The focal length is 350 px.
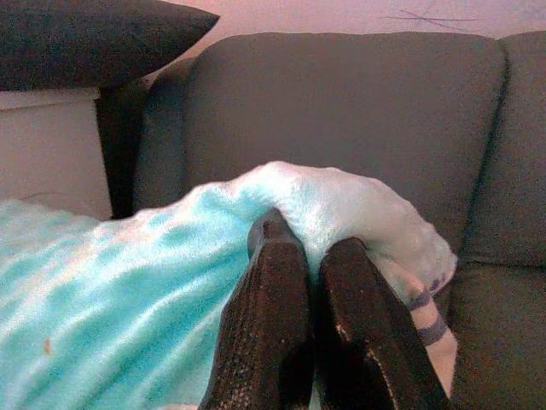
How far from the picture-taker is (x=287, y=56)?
1.766ft

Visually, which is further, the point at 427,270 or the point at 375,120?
the point at 375,120

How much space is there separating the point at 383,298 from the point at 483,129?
19.24 inches

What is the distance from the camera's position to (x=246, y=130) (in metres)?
0.54

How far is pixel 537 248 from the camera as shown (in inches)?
18.48

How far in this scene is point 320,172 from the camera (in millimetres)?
101

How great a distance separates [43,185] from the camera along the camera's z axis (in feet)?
1.77

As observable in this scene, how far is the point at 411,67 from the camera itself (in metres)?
0.48

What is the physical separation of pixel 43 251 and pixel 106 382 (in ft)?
0.25

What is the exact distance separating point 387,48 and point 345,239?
0.51 m

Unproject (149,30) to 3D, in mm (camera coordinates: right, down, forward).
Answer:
(-189, -259, 518)

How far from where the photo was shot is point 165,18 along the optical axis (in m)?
0.53

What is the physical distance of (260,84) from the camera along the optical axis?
0.54 metres

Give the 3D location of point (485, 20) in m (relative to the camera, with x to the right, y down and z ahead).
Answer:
(0.368, -0.315, 0.596)

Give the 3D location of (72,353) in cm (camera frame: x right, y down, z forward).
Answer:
(-6.1, 4.6, 10.3)

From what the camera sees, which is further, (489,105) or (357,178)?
(489,105)

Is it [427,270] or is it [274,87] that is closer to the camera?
[427,270]

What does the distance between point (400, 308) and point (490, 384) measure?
535 millimetres

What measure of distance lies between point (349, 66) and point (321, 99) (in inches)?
2.57

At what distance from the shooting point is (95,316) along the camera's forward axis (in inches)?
4.17

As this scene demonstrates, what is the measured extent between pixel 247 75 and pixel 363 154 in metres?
0.23
